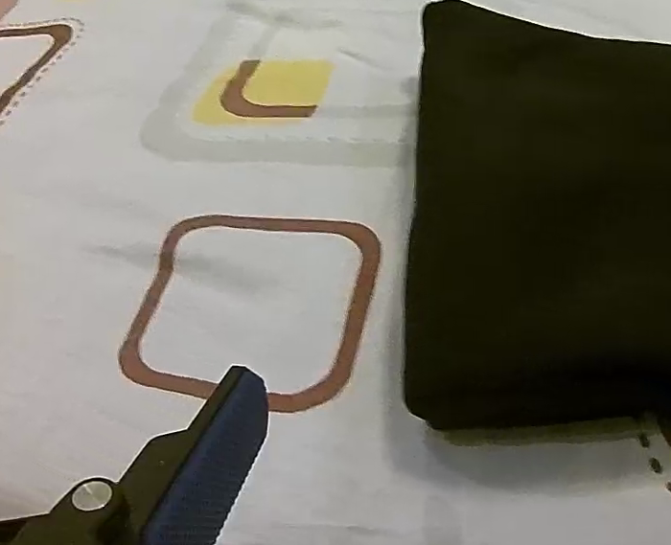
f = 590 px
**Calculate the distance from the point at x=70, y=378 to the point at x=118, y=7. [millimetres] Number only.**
403

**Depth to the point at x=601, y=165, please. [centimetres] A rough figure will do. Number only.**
21

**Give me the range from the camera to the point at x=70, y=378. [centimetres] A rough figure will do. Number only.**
24

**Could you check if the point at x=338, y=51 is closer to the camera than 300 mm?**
no

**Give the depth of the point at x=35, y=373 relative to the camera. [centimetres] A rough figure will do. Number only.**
24

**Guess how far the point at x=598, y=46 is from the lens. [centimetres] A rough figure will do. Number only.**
27

